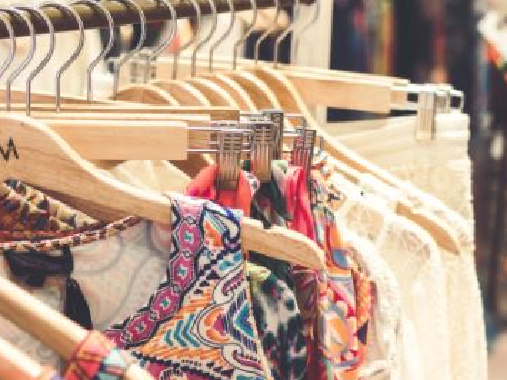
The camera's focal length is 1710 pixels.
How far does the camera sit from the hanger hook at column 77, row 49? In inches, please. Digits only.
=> 64.3
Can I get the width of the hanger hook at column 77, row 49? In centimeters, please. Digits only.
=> 5.4
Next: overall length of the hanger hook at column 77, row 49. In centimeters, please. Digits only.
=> 10.0
